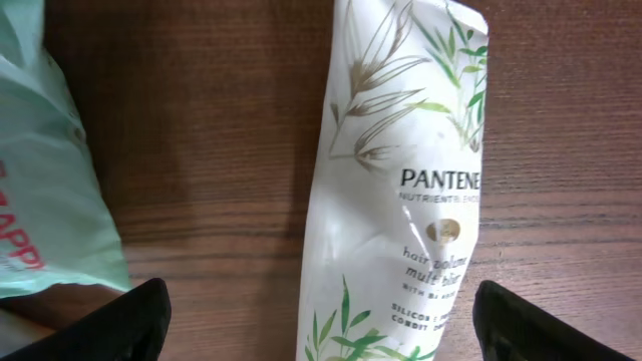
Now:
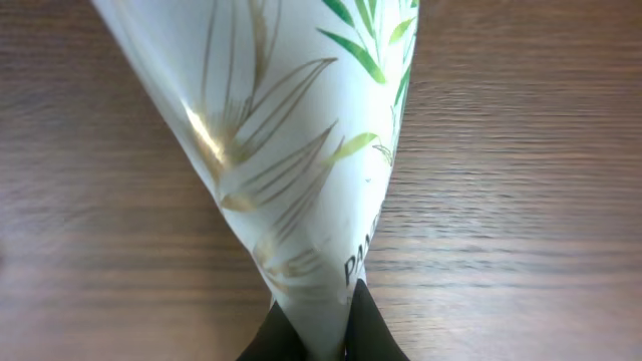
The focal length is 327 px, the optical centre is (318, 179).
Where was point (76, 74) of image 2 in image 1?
[298, 63]
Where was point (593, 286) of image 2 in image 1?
out of view
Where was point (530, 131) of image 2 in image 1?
[625, 92]
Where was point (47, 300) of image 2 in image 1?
[228, 272]
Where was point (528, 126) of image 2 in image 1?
[623, 88]
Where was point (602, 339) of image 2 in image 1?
out of view
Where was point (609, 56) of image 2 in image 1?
out of view
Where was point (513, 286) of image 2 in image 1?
[628, 238]
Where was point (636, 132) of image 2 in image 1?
out of view
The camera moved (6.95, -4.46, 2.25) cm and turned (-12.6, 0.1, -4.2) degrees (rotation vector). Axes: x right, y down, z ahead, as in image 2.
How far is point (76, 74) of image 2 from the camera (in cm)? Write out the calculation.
Match in image 1: (298, 63)
Lens distortion: small
With the camera's turn undone = (298, 63) rotated by (12.6, -0.1, 4.2) degrees = (307, -28)
Shift in x = 307 - 76 = 231 px
Pixels from centre = 307 - 318 = -11 px
Depth = (focal length * move right - pixels from centre * move ahead) / shift = (327 * 6.95 - (-11) * 2.25) / 231 = (2272.65 - (-24.75)) / 231 = 2297.4 / 231 = 9.9 cm
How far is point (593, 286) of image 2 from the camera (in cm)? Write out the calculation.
Match in image 1: out of view, so can't triangulate
Estimated depth ~ 15.4 cm
